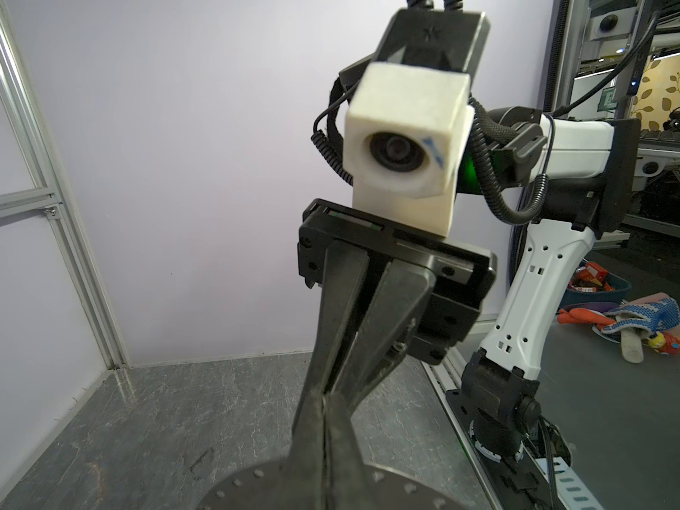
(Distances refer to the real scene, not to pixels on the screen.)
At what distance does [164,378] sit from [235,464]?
0.292 m

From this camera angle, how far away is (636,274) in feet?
3.038

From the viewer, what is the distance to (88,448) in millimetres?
470

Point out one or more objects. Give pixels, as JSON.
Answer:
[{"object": "key ring", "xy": [253, 490]}]

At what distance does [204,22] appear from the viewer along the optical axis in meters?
0.498

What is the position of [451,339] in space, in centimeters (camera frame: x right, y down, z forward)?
(5.5, 4.0, 15.0)

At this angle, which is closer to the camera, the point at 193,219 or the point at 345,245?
the point at 345,245

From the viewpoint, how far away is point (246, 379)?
1.990 feet

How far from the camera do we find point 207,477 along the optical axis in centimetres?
42.7

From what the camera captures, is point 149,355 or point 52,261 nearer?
point 52,261

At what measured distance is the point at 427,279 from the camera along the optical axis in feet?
0.422

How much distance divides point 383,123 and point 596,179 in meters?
0.396

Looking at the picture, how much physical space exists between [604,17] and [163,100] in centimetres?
82.7

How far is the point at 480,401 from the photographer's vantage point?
16.09 inches

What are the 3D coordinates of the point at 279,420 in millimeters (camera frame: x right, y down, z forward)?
(-111, 281, 516)

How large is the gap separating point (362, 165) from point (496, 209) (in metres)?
0.150

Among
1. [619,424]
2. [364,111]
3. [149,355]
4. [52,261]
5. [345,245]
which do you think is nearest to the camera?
[364,111]

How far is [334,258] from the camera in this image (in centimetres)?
13.7
